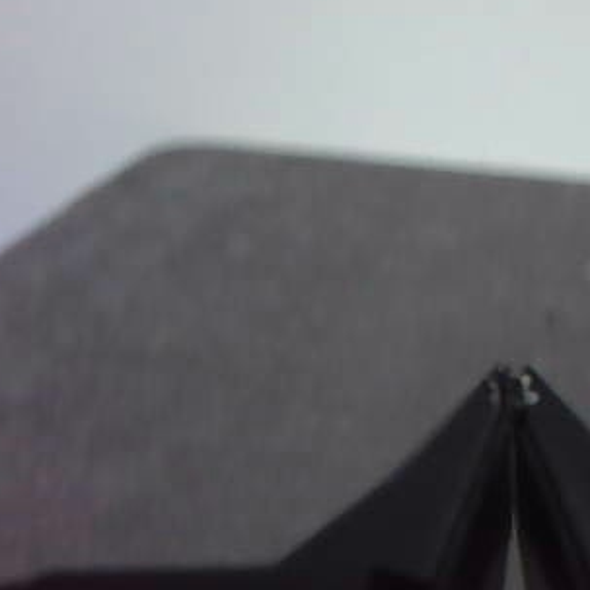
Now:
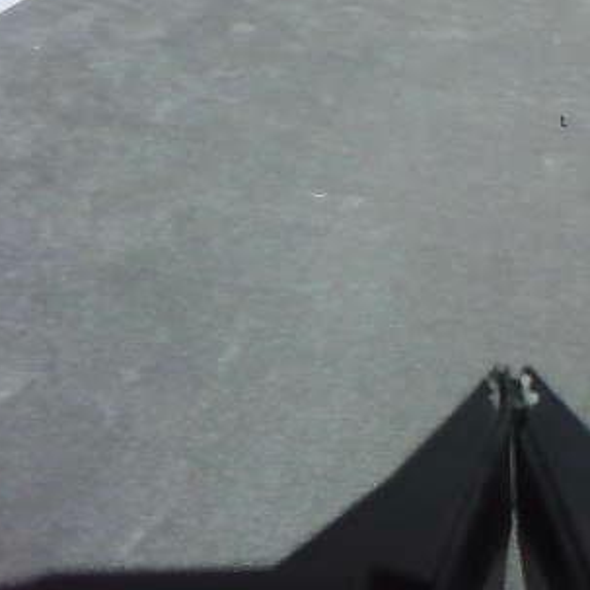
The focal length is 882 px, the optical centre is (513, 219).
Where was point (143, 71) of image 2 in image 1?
[140, 297]
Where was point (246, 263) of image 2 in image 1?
[238, 501]
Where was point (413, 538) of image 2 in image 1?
on the gripper
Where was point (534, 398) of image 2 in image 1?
on the gripper
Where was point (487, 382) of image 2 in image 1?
on the gripper
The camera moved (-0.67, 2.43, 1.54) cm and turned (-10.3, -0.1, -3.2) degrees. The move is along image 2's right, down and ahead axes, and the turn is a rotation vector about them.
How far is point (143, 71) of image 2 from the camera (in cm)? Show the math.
In image 1: (140, 297)
Lens distortion: small
With the camera's turn undone = (140, 297) rotated by (10.3, 0.1, 3.2) degrees = (142, 117)
Shift in y = 117 - 71 = 46 px
Pixels from centre = 117 - 219 = -102 px
Depth = (focal length * move down - pixels from centre * move ahead) / shift = (882 * 2.43 - (-102) * 1.54) / 46 = (2143.26 - (-157.08)) / 46 = 2300.34 / 46 = 50.0 cm
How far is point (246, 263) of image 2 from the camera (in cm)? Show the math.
In image 1: (238, 501)
Lens distortion: small
With the camera's turn undone = (238, 501) rotated by (10.3, 0.1, 3.2) degrees = (240, 319)
Shift in y = 319 - 263 = 56 px
Pixels from centre = 319 - 219 = 100 px
Depth = (focal length * move down - pixels from centre * move ahead) / shift = (882 * 2.43 - 100 * 1.54) / 56 = (2143.26 - 154) / 56 = 1989.26 / 56 = 35.5 cm
